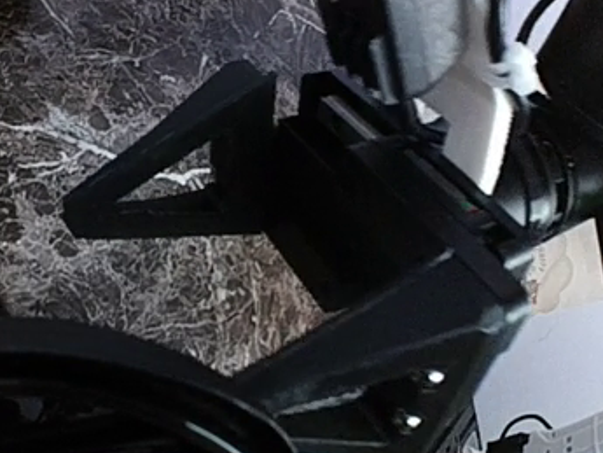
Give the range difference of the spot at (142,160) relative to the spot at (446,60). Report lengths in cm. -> by 4.7 cm
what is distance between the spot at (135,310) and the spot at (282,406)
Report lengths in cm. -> 23.4 cm or so.
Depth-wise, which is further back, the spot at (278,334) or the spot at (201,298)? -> That would be the spot at (278,334).
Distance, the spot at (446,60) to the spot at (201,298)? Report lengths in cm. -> approx 29.2 cm
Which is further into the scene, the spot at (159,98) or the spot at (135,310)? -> It's the spot at (159,98).
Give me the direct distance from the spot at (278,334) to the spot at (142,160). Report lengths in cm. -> That's roughly 29.9 cm.
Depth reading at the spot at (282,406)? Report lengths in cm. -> About 12.8 cm.
